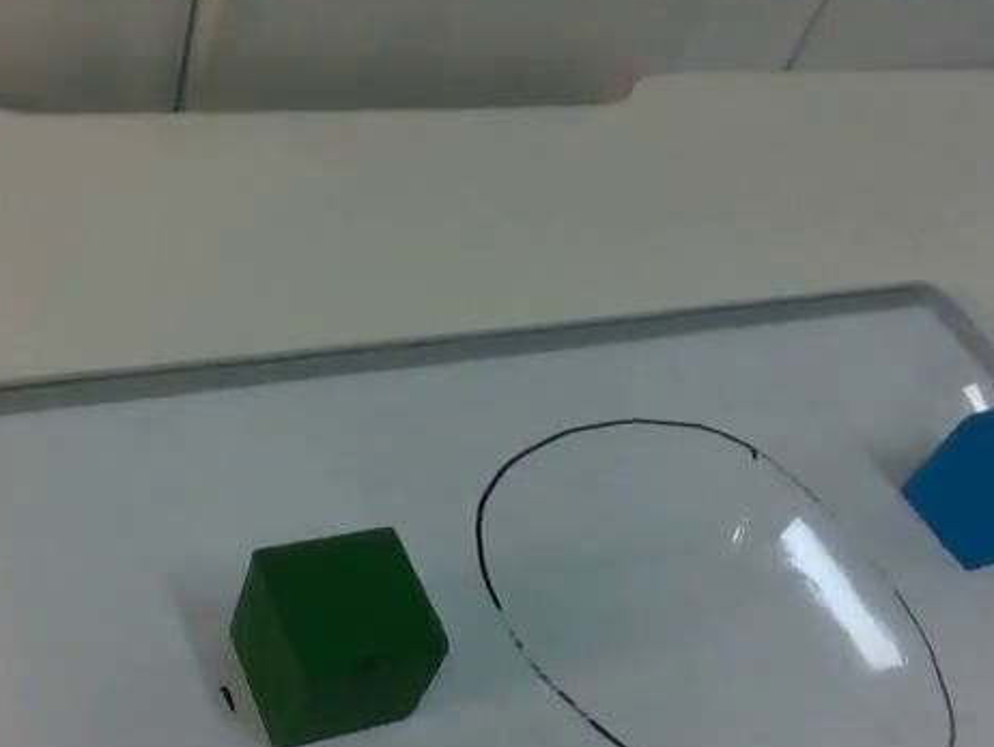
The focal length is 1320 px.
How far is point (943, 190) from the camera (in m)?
0.794
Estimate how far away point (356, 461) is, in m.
0.520
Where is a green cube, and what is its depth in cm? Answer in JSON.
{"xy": [336, 633], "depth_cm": 39.9}
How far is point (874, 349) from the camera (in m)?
0.666
